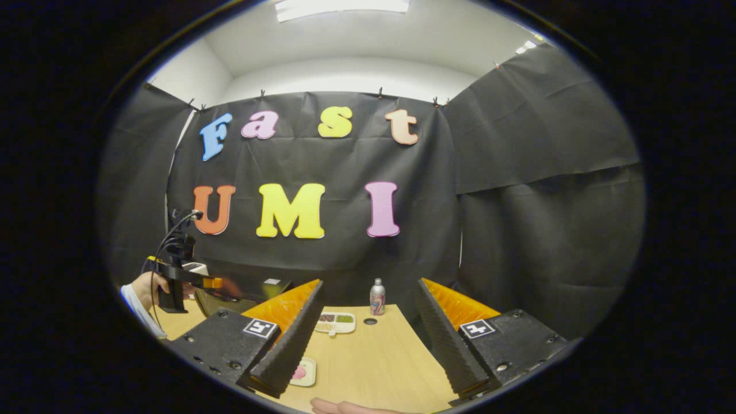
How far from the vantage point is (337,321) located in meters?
0.595

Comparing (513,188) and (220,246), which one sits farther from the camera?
(220,246)

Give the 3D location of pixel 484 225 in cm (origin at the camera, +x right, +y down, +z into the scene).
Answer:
(52.2, 7.6, 72.1)

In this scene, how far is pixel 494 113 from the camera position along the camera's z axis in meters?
0.603

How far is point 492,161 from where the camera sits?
66.9cm

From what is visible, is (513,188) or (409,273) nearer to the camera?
(513,188)

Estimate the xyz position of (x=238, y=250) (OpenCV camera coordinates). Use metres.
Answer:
(-0.681, 0.237, 0.765)

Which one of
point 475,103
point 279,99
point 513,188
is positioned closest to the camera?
point 513,188

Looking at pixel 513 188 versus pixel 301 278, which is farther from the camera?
pixel 301 278

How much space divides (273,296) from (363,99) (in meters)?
1.228

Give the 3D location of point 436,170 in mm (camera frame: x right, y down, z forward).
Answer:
(368, -250, 942)

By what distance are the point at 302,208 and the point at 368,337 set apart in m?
0.700

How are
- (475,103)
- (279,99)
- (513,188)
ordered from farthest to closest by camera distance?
(279,99) > (475,103) > (513,188)

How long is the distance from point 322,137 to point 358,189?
380 millimetres

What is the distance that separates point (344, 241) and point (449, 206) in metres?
0.582

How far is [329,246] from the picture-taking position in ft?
2.786

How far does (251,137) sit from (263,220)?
55.6 cm

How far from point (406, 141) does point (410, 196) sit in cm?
35.0

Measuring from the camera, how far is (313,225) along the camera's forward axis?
85.3cm

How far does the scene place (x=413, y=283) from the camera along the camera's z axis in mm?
876

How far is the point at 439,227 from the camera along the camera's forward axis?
0.906m

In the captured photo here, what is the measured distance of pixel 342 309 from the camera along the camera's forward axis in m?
0.733

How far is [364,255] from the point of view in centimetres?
86.5
